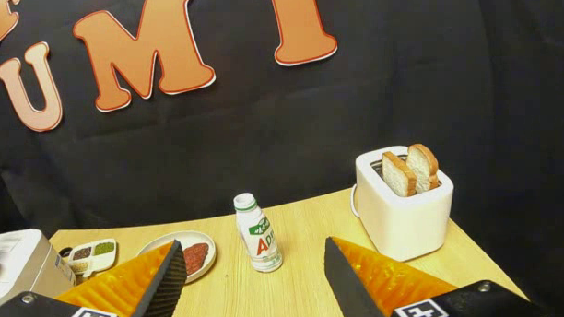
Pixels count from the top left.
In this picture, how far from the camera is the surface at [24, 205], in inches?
Approx. 30.9 in
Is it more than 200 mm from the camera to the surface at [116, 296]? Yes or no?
No
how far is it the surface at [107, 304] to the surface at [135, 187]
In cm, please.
Approx. 81.3 cm
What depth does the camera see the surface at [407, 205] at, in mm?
Approx. 407 mm
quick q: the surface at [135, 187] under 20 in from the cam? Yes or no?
No
